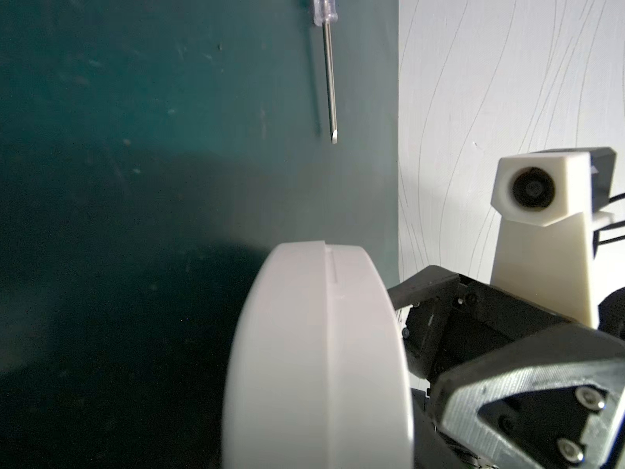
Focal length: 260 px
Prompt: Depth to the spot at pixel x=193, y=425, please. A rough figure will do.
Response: 89 mm

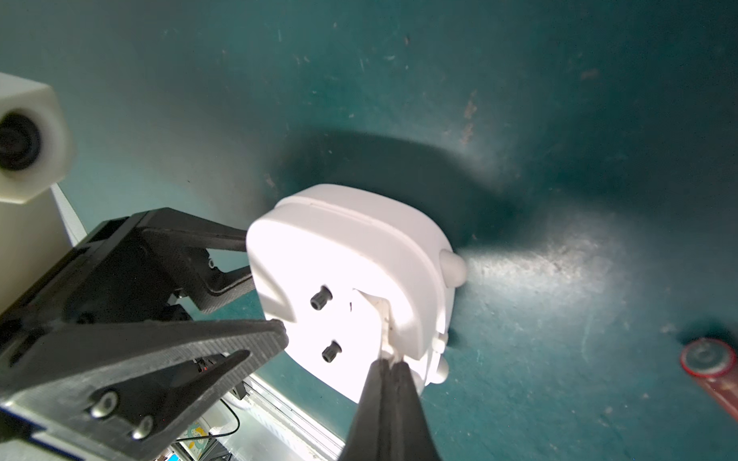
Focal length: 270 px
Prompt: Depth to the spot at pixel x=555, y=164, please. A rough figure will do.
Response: 85 mm

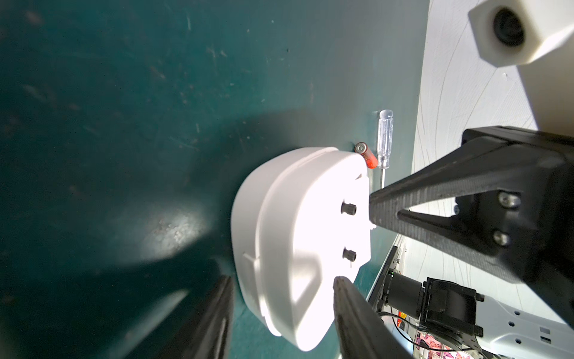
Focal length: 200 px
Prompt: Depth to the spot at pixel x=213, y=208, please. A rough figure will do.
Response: 88 mm

